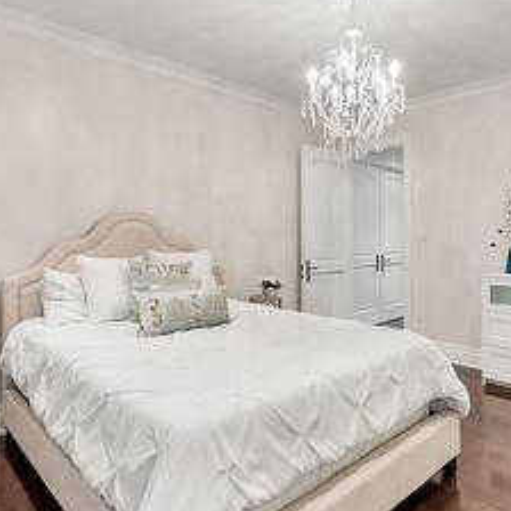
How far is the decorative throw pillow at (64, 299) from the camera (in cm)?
284.8
